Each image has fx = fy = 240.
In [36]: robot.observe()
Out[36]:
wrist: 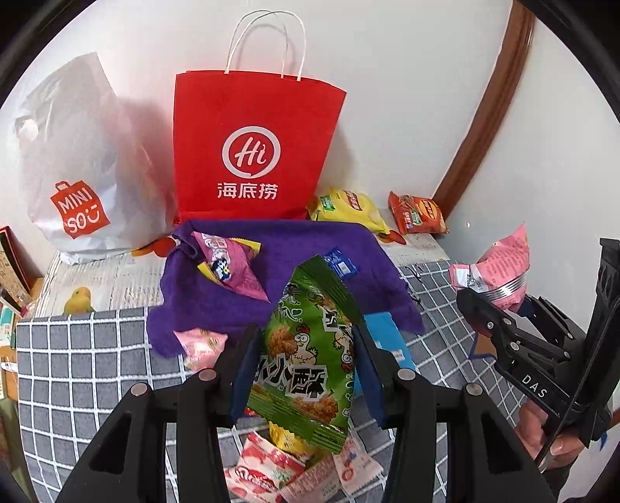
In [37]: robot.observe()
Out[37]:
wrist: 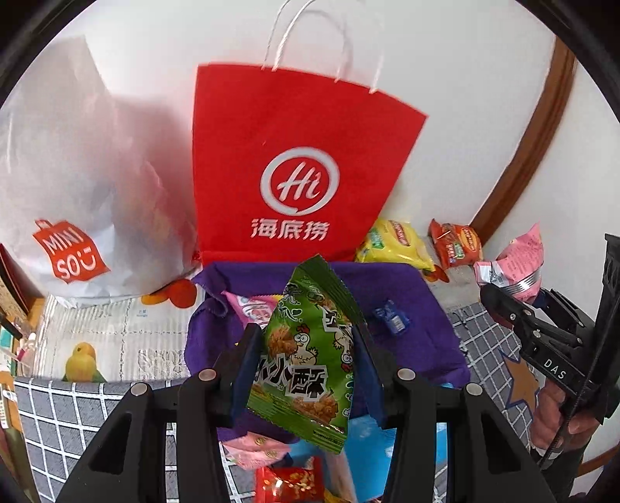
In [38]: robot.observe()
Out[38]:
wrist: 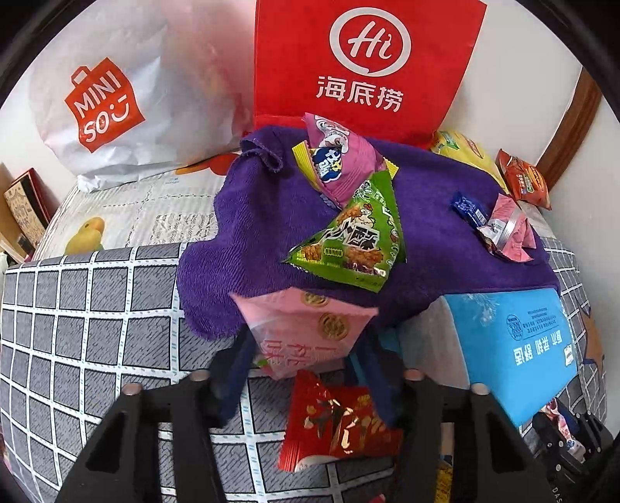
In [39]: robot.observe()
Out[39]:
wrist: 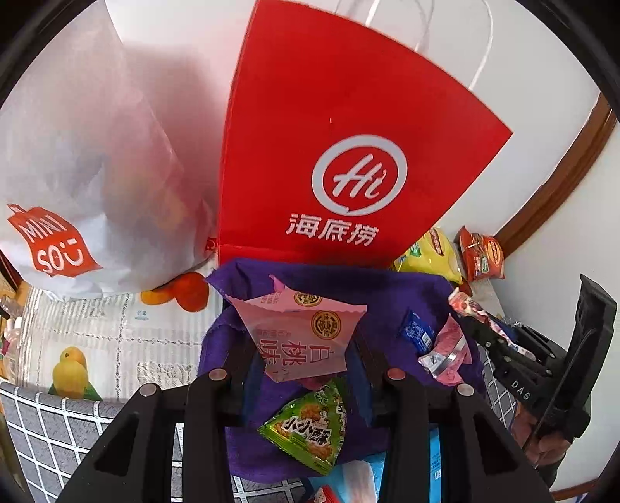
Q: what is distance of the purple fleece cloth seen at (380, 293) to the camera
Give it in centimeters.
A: 30.6
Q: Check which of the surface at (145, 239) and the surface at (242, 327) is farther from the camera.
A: surface at (242, 327)
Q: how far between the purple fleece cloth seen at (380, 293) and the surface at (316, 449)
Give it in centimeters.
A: 21.3
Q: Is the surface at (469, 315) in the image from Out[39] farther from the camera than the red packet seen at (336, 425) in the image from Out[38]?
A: yes
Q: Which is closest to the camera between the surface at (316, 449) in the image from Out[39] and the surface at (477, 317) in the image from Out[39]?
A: surface at (316, 449) in the image from Out[39]
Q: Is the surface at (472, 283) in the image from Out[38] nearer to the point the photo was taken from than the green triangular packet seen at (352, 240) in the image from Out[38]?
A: no
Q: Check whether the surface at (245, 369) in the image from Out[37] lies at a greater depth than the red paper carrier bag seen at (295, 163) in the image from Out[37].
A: no
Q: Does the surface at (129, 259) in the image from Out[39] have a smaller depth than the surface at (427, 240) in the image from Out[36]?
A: yes
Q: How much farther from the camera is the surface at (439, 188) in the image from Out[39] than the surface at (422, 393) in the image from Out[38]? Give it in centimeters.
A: 13.1
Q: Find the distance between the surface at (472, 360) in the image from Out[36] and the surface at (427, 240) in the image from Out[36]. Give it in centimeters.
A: 34.5
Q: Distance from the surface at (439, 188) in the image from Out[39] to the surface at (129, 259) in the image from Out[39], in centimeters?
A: 28.8
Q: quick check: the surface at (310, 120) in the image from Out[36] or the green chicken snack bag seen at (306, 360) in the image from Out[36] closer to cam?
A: green chicken snack bag seen at (306, 360) in the image from Out[36]
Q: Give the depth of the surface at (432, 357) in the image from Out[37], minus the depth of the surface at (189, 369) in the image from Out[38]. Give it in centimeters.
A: 17.4
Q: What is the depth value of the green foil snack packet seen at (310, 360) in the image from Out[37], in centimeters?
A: 9.6
